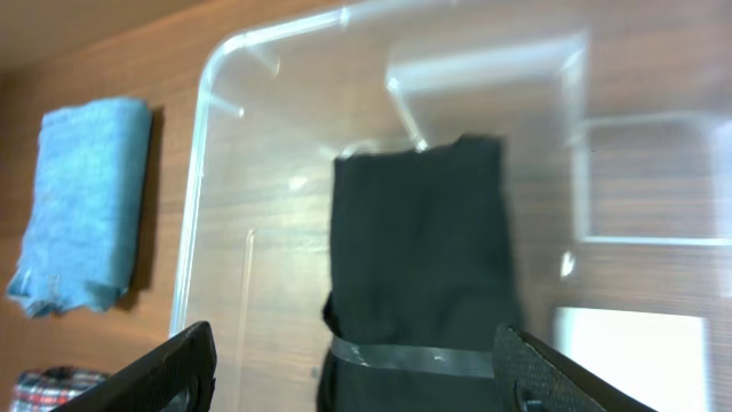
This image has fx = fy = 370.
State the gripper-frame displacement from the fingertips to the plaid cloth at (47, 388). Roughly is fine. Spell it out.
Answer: thirty-one centimetres left, twenty-four centimetres down and eighteen centimetres forward
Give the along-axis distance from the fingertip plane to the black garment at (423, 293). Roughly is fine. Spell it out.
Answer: ten centimetres
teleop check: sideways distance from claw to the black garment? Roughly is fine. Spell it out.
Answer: three centimetres right
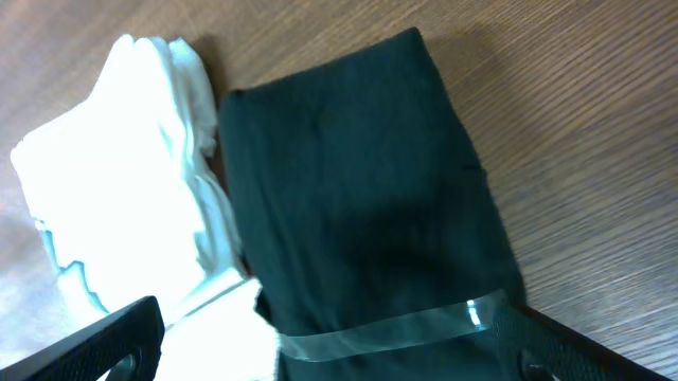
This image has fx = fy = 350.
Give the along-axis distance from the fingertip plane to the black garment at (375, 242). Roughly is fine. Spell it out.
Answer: four centimetres
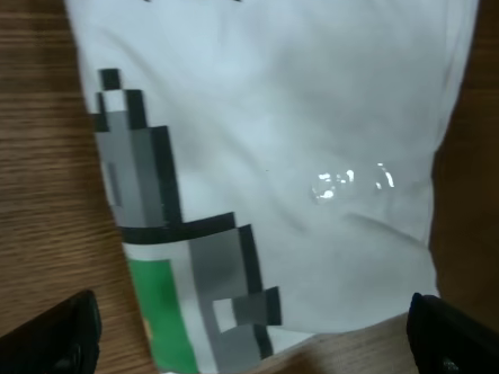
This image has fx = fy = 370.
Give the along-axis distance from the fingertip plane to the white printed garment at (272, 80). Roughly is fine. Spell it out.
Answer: seven centimetres
